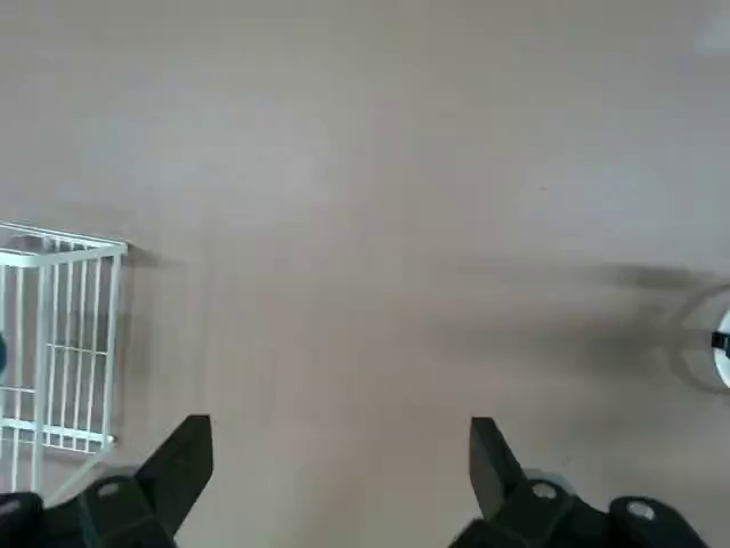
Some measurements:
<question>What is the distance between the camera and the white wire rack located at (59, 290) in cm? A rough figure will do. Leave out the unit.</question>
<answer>64</answer>
